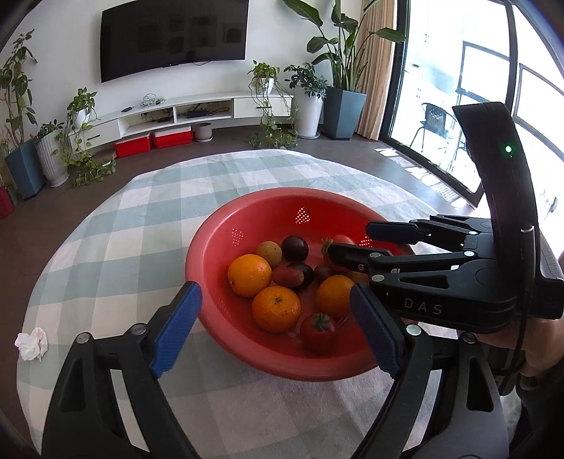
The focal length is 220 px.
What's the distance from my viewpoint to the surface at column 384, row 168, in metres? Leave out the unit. 1.765
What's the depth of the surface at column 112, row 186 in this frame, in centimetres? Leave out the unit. 120.5
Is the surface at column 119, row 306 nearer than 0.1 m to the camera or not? No.
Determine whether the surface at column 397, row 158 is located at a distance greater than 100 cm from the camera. Yes.
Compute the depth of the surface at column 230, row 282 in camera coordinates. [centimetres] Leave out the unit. 19.2
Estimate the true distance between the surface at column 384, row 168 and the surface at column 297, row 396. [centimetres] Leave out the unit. 201.4
